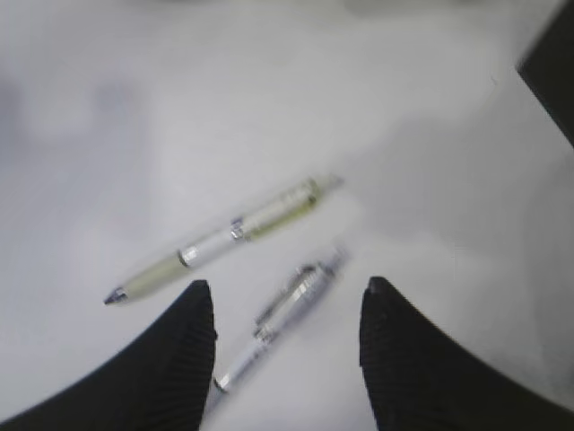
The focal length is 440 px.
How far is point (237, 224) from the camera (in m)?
0.242
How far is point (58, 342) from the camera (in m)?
0.268
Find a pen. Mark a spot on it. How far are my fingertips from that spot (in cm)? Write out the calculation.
Where the fingertips would meet: at (284, 291), depth ≈ 12.1 cm
Pen: at (300, 199), depth ≈ 23.7 cm
Ahead = object depth - fingertip depth = 23.7 - 12.1 = 11.6 cm
Right of the fingertips ≈ 0.7 cm
Down from the fingertips ≈ -2.5 cm
Distance = √(ahead² + right² + down²) = √(11.6² + 0.7² + (-2.5)²) = 11.9 cm
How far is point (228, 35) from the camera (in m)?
0.276
